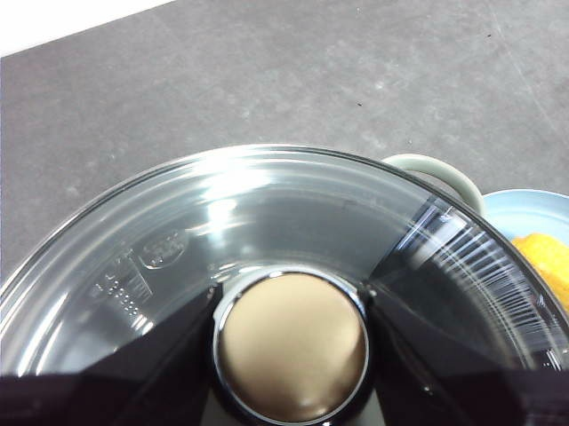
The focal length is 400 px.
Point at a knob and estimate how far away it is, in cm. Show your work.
Location: (292, 347)
Endpoints: (244, 400), (343, 293)
Size in pixels = sqrt((343 - 244)^2 + (400 - 293)^2) = 146 px
Real size: about 3.4 cm
Depth = focal length * real size / size in pixels = 400 * 3.4 / 146 = 9.3 cm
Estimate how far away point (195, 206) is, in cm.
20.0
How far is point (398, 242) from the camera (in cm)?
20.3
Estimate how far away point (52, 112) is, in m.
0.411
